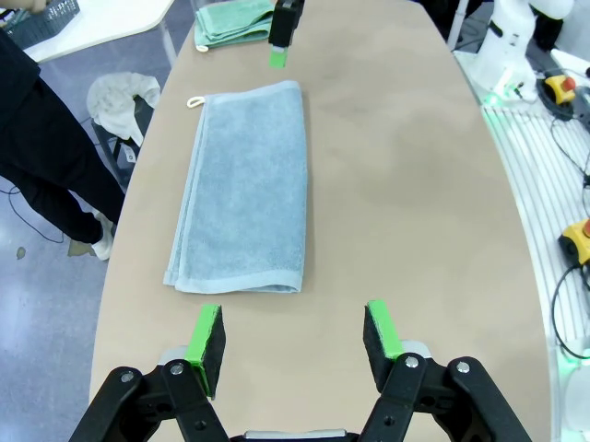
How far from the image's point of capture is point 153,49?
84.89 inches

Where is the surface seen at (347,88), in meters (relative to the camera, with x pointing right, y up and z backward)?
(0.096, 0.245, -0.552)

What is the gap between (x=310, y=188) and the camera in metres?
0.459

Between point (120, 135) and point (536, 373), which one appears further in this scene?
point (120, 135)

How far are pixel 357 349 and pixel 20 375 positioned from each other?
1.719 meters

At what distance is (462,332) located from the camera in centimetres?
35.7

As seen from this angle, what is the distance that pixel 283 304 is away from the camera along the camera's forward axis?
0.387 meters

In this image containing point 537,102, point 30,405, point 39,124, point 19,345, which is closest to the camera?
point 39,124

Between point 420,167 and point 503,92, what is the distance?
502mm

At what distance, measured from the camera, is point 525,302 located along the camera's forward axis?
1.199 feet

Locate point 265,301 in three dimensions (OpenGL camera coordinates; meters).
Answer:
(-0.032, -0.088, -0.390)

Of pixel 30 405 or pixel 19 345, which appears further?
pixel 19 345

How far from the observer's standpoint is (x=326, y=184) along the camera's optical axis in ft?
1.510

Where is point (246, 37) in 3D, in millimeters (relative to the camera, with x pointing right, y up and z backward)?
(-100, 410, -637)

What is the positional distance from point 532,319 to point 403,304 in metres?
0.191

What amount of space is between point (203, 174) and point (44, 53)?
2.892 ft

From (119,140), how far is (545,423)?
162.8 cm

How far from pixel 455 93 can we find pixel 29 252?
201.1 centimetres

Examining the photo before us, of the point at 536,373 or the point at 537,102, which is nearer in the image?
the point at 536,373

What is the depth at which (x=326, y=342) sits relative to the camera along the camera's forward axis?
1.196 feet

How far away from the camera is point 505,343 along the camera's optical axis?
345mm

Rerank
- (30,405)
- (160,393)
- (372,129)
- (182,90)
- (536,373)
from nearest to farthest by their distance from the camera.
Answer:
(160,393) → (536,373) → (372,129) → (182,90) → (30,405)

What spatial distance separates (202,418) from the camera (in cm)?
7.7
